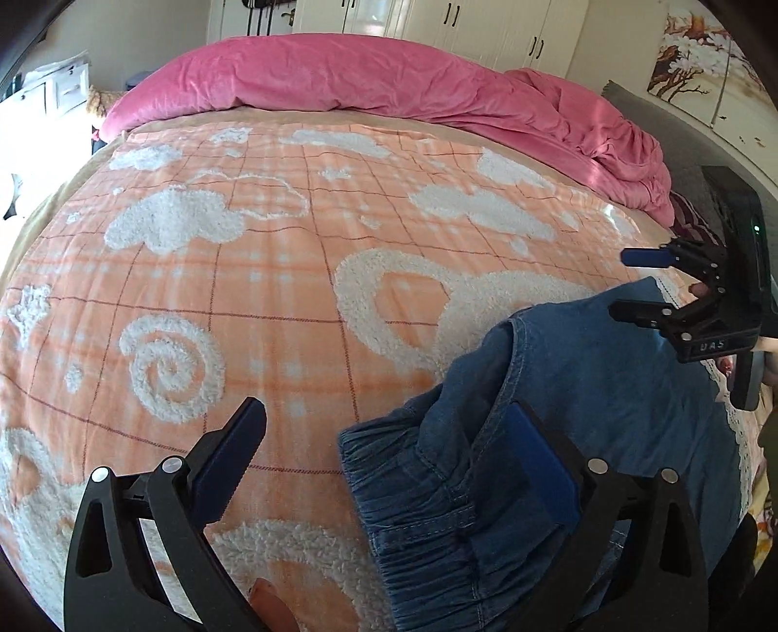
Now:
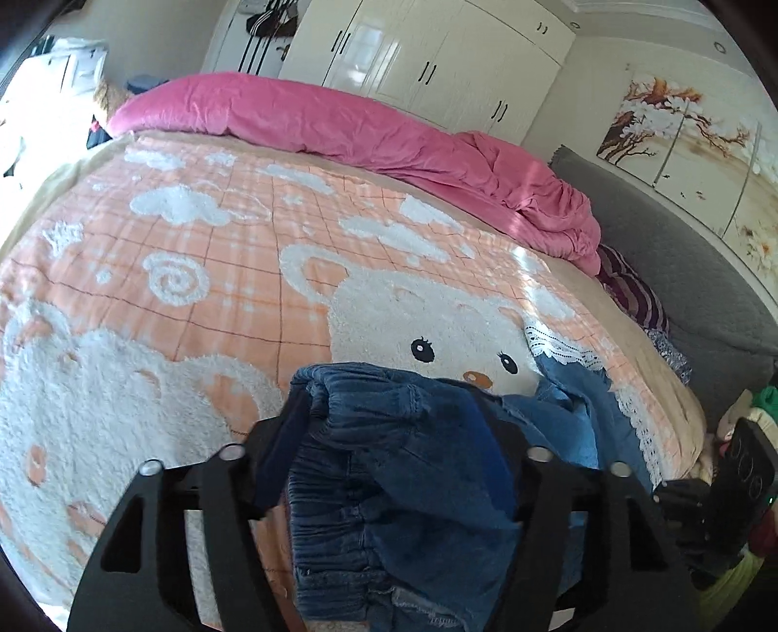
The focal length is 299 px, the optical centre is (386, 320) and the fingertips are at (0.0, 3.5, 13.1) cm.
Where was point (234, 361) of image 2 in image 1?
[296, 531]
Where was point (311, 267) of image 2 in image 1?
[389, 294]
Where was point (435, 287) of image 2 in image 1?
[556, 287]
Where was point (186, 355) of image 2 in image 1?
[217, 531]
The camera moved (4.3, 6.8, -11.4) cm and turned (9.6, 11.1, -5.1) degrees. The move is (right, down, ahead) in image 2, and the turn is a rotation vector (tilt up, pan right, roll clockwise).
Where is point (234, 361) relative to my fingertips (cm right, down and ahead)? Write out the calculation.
Match in image 1: (296, 531)
Lens distortion: too large to triangulate
Estimated depth ≈ 18.5 cm
Right of the camera ≈ -10.4 cm
Down from the camera ≈ 2.9 cm
From the fingertips = (right, down, depth) − fingertips = (-10.4, 2.9, 18.5) − (0.0, 3.5, 13.1) = (-10.4, -0.6, 5.4) cm
Between the fingers? no
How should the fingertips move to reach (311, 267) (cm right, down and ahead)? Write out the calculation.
Match in image 1: (389, 294)
Lens distortion: small
With the camera's turn undone = (389, 294) rotated by (-9.6, -11.1, 5.1) degrees = (330, 342)
Disparity in y = 342 − 267 = 75 px
Pixels from centre = 342 − 320 = 22 px
Depth = (focal length × move down − pixels from centre × move ahead) / disparity = (299 × 6.8 − 22 × (-11.4)) / 75 = (2033.2 − (-250.8)) / 75 = 2284 / 75 = 30.5 cm
Right of the camera ≈ -7.8 cm
Down from the camera ≈ -5.6 cm
From the fingertips = (right, down, depth) − fingertips = (-7.8, -5.6, 30.5) − (0.0, 3.5, 13.1) = (-7.8, -9.1, 17.4) cm
Between the fingers? no
